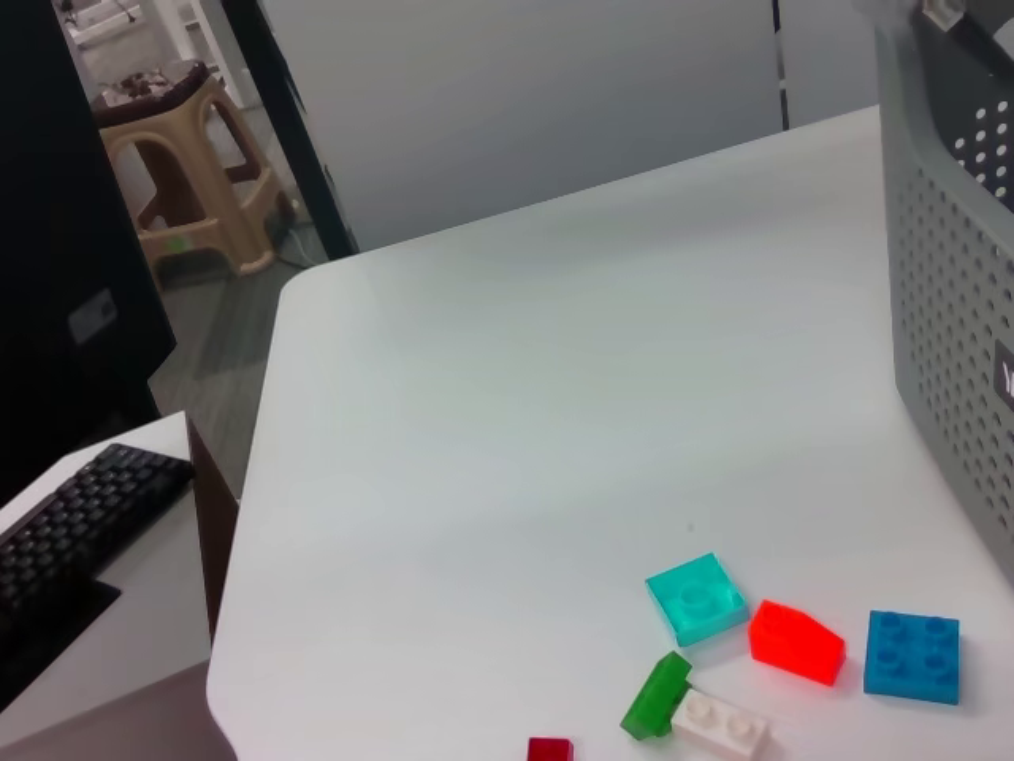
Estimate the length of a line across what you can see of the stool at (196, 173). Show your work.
Actual span ≈ 43.5 cm
Endpoints: (165, 92), (235, 271)
Span in pixels = √((235 − 165)² + (271 − 92)²) = 192 px
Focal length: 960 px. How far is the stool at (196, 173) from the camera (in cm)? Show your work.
Depth = focal length × actual span ÷ span in pixels = 960 × 43.5 ÷ 192 = 217.5 cm
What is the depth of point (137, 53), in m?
4.015
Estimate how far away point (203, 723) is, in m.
0.763
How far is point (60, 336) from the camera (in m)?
0.775
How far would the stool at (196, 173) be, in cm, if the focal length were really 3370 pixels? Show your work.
Depth = focal length × actual span ÷ span in pixels = 3370 × 43.5 ÷ 192 = 763.5 cm
